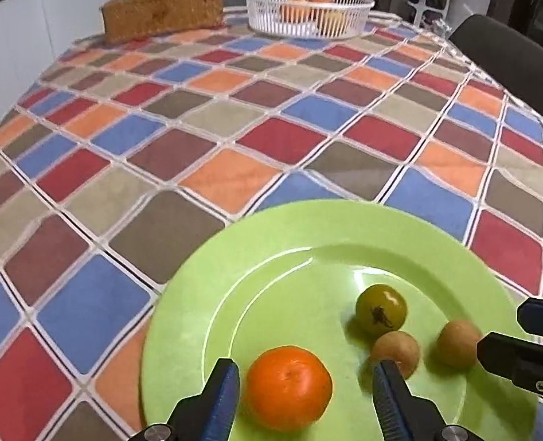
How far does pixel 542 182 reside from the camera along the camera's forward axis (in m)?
0.31

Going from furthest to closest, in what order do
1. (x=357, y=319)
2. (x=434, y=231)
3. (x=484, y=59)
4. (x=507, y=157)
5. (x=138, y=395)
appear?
(x=484, y=59), (x=507, y=157), (x=434, y=231), (x=357, y=319), (x=138, y=395)

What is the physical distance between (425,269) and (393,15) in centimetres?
94.3

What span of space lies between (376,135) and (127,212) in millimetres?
248

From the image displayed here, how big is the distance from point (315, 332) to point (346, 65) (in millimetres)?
437

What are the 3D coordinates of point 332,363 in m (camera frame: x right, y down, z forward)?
(0.032, 0.076, 0.175)

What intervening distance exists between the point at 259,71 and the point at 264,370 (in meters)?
0.42

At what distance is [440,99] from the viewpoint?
433mm

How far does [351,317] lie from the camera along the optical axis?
0.636 ft

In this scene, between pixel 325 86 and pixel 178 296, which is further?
pixel 325 86

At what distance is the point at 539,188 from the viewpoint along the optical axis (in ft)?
1.00

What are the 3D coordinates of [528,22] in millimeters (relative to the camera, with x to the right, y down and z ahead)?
(1190, -1049, 1184)

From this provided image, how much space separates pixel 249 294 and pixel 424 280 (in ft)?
0.36

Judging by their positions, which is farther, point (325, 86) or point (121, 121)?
point (325, 86)

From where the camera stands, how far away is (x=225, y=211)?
0.861 feet

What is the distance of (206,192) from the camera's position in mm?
279

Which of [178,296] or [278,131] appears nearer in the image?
[178,296]

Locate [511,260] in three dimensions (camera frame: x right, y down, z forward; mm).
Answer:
(189, 25, 231)

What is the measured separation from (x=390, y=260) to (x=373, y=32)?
64.6 cm

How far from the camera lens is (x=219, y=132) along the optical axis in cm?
34.5

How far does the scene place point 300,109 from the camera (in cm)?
38.1

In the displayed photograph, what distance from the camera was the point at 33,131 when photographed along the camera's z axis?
0.39 meters

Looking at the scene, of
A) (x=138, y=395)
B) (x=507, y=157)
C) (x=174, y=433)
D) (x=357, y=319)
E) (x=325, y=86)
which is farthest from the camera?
(x=325, y=86)
